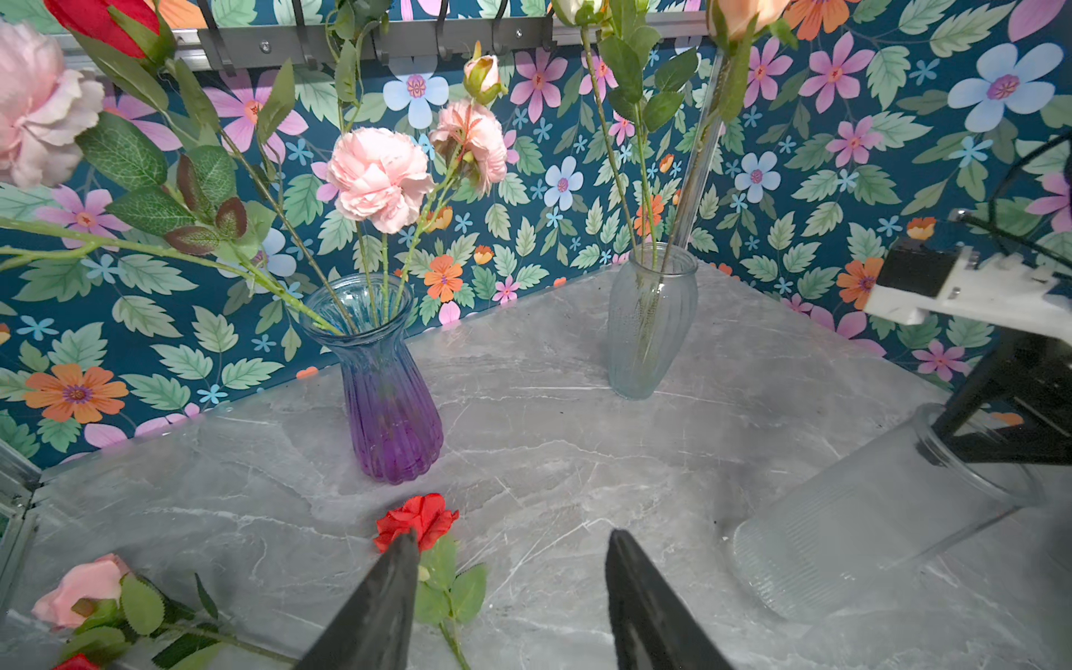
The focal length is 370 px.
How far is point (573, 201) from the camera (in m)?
0.72
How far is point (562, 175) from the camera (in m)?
0.68
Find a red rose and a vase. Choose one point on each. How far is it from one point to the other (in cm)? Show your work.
Red rose: at (426, 515), depth ≈ 37.7 cm
Vase: at (396, 426), depth ≈ 40.0 cm
Gap across the image ≈ 8.6 cm
Depth gap = 40.0 - 37.7 = 2.3 cm
Distance = sqrt(gap across the image^2 + depth gap^2) = sqrt(8.6^2 + 2.3^2) = 8.9 cm
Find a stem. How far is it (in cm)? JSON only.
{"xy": [251, 647], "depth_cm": 33.6}
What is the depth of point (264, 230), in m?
0.30
